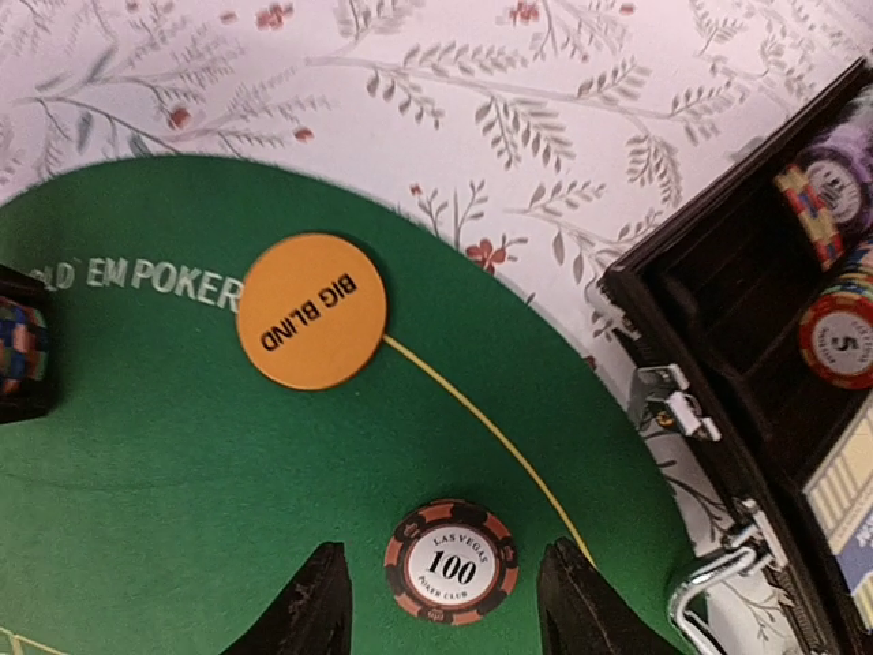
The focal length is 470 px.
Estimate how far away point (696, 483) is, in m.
0.139
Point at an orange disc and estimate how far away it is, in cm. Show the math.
Position in the image: (314, 303)
Edge pixels: (312, 234), (312, 389)
Apparent size = 389 - 234 = 155 px
Actual size ≈ 4.9 cm
Depth = focal length × actual size / apparent size = 470 × 4.9 / 155 = 14.9 cm
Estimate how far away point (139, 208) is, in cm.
14.8
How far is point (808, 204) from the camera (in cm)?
11.6
